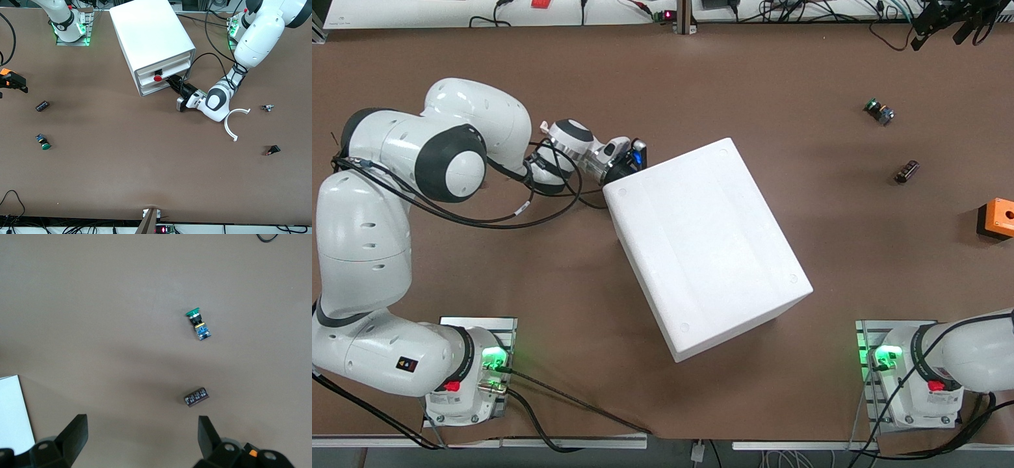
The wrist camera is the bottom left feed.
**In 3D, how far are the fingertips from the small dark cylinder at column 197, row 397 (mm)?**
Around 365 millimeters

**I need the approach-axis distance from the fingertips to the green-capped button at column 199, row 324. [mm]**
Around 311 millimeters

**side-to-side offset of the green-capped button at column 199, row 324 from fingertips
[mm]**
Right 118 millimeters

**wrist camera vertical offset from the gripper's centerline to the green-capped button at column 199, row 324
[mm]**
Up 91 millimeters

